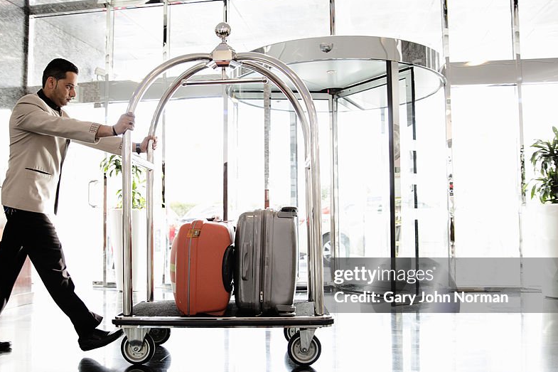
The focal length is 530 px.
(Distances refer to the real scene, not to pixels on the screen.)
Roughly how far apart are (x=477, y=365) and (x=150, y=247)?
163cm

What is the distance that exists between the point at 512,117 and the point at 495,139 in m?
0.30

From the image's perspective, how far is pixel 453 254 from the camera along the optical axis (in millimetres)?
5901

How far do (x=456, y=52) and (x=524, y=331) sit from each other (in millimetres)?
3880

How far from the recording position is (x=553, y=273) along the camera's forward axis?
17.2 feet

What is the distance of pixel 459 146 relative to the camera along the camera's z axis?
618 cm

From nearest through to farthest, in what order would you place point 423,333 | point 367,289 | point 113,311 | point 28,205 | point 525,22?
1. point 28,205
2. point 423,333
3. point 113,311
4. point 367,289
5. point 525,22

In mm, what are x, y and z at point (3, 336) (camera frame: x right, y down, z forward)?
(-1649, 896, 3083)

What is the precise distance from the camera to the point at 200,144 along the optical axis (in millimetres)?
6618

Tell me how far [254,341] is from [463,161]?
4136 millimetres

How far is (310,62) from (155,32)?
9.77 ft

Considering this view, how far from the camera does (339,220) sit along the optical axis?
17.4 ft

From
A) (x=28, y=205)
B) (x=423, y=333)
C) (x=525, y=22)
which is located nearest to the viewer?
(x=28, y=205)

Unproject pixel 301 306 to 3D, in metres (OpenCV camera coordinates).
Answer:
(0.11, 0.57, 2.53)

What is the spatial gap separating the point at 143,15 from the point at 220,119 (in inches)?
66.8

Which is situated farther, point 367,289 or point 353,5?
point 353,5

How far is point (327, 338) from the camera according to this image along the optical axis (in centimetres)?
296

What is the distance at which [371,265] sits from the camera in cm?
521

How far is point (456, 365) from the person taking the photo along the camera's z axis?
240cm

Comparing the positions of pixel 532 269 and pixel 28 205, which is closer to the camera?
pixel 28 205

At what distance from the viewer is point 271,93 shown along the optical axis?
5249mm

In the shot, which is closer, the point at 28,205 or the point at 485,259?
the point at 28,205

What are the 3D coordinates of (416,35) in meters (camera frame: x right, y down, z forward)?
(1.62, -1.78, 6.46)
